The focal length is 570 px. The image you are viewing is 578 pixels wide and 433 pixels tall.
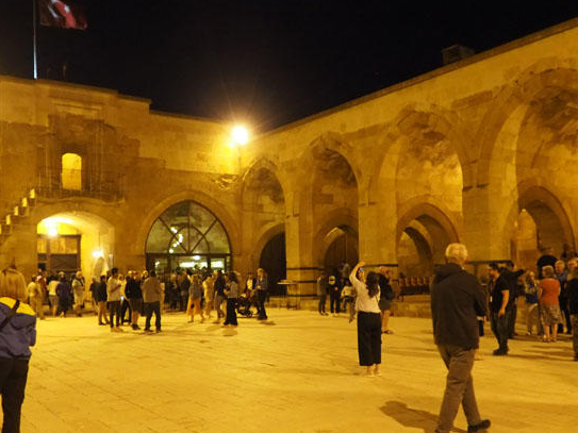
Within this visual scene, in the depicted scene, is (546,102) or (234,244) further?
(234,244)

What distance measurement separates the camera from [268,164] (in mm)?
21722

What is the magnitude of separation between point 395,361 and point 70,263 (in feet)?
63.1

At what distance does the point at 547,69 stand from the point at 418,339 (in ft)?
23.2

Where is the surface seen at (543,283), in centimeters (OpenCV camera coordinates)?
(430, 114, 965)

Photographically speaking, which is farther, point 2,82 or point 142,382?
point 2,82

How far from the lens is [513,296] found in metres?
9.41

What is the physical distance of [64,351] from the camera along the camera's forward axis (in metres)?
9.95

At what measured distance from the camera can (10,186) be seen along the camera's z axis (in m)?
18.9

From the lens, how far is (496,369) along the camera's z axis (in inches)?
293

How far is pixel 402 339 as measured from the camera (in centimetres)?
1064

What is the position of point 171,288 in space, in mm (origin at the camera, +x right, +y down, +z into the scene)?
(-4092, 2538, 19927)

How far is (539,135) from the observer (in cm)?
1563

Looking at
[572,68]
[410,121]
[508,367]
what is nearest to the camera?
[508,367]

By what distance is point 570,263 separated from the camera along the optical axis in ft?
28.4

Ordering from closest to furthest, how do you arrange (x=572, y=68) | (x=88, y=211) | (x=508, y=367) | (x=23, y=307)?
1. (x=23, y=307)
2. (x=508, y=367)
3. (x=572, y=68)
4. (x=88, y=211)

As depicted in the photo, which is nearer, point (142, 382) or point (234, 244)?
point (142, 382)

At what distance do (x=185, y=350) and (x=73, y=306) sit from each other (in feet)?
35.5

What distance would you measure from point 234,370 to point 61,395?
2271mm

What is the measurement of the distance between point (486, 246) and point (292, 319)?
547 cm

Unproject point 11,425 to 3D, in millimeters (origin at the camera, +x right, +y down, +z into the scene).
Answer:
(-2033, 1526, 4101)

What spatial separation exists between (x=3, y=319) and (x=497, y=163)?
1284 centimetres

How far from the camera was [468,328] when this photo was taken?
4.48 metres
